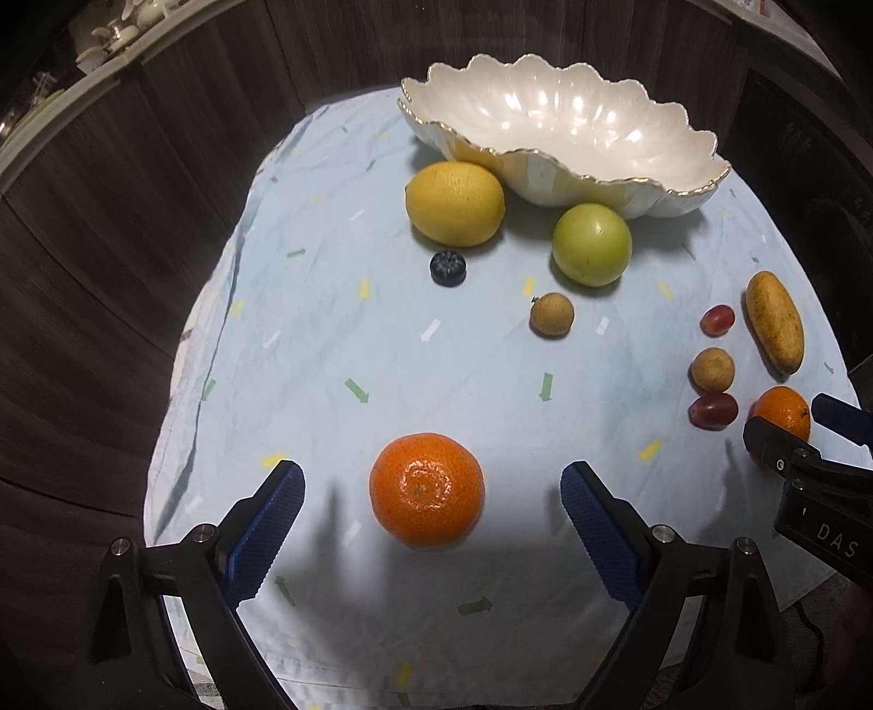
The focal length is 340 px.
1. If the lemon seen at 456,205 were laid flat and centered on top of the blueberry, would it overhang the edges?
yes
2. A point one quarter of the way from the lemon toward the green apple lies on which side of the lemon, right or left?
right
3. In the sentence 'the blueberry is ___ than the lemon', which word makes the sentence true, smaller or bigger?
smaller
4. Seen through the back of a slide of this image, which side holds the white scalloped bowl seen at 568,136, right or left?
left
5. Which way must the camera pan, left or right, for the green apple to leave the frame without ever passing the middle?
left
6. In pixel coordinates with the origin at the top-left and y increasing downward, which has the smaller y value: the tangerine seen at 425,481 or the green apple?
the green apple
